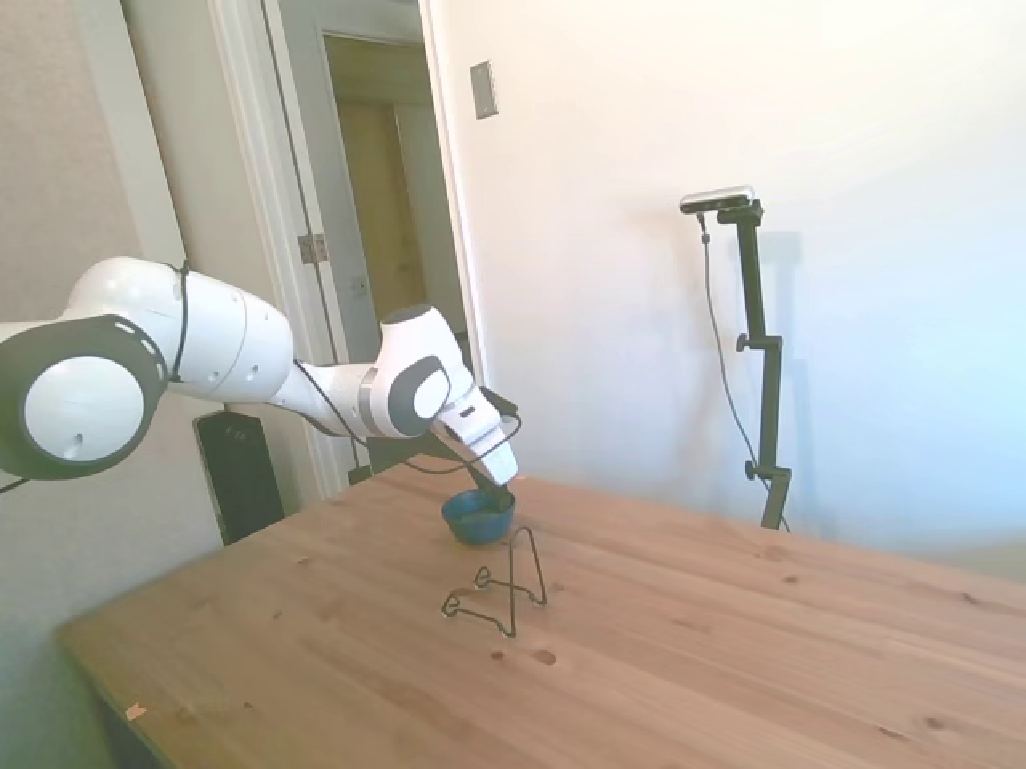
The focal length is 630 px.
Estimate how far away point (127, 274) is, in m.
0.49
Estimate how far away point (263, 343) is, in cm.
57.6
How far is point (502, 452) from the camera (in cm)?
84.4
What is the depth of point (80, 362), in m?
0.41
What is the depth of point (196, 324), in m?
0.52
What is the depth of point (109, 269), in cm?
49.6
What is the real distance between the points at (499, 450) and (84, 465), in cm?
50.4
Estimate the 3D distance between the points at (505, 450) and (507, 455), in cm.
0.7
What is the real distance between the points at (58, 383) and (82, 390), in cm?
1.3
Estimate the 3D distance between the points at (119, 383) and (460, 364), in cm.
46.9
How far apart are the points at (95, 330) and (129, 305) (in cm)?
6.3
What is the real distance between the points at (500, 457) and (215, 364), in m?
0.40
